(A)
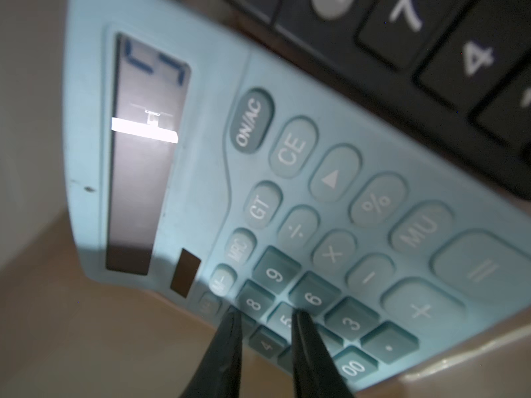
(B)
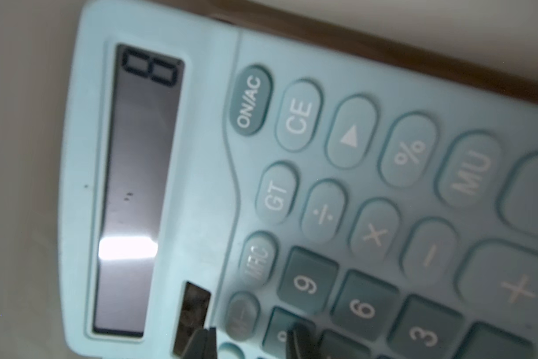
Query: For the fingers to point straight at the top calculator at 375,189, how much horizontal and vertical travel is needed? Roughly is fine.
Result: 31 mm to the right and 50 mm up to line up with the top calculator at 375,189.
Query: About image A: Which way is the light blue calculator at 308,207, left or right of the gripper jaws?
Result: Going by the photo, right.
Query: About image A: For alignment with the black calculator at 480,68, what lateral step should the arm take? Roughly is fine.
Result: About 45 mm to the right.
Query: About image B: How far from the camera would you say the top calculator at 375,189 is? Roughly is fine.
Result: 78 mm from the camera.
